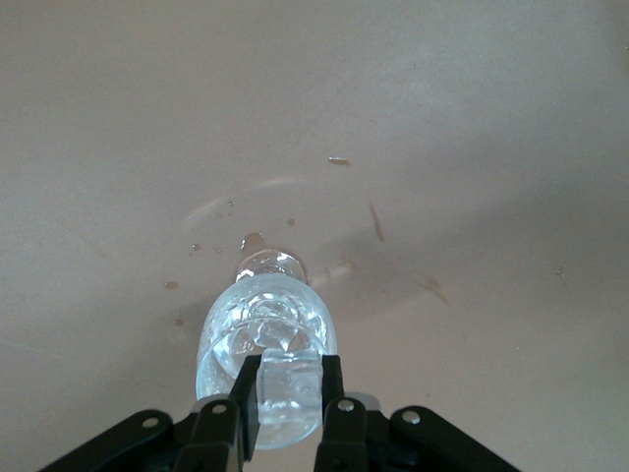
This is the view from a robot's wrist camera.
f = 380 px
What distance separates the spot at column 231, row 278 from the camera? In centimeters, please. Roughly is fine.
36 centimeters.

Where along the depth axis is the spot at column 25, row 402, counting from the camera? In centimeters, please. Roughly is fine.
35 centimeters.

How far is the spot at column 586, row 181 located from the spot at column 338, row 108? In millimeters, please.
263 millimeters.

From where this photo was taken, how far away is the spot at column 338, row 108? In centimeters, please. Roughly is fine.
35 centimeters.

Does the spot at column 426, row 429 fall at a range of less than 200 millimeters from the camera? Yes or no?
Yes.

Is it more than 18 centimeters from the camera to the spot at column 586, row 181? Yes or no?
Yes.

